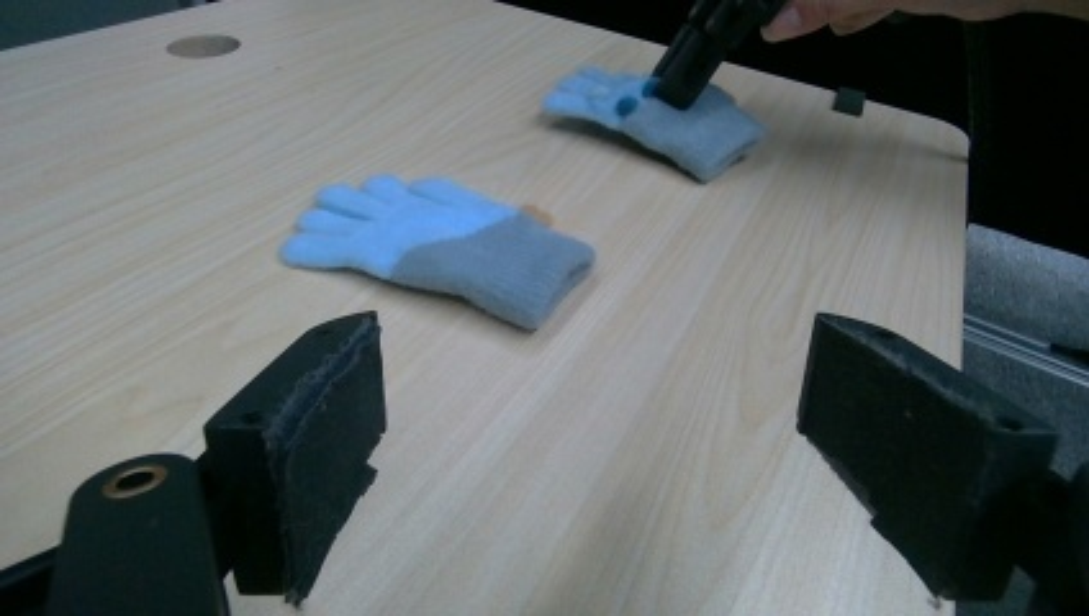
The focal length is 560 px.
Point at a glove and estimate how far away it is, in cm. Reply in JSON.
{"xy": [705, 134], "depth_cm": 31.8}
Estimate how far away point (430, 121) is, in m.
0.348
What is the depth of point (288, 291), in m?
0.232
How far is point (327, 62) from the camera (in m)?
0.402
